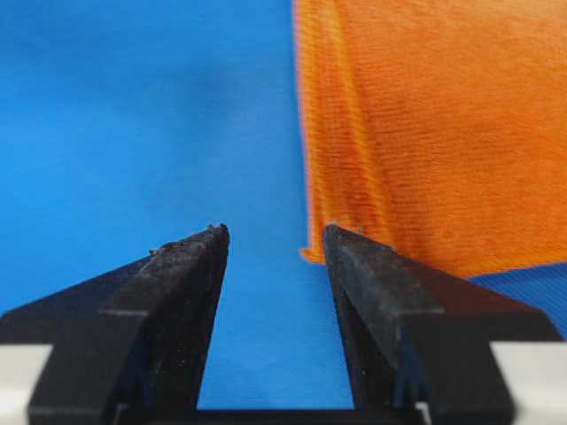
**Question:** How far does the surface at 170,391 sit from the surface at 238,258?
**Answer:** Straight line: 0.112 m.

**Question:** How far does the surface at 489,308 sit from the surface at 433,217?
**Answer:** Straight line: 0.118 m.

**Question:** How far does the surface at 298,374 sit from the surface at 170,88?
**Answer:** Straight line: 0.126 m.

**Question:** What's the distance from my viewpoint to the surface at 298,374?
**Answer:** That's 0.217 m.

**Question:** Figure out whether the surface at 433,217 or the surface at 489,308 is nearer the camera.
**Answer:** It looks like the surface at 489,308 is nearer.

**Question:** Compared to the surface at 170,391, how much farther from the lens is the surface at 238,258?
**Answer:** The surface at 238,258 is 0.110 m farther back.

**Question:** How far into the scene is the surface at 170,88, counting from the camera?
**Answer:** Maybe 0.237 m.

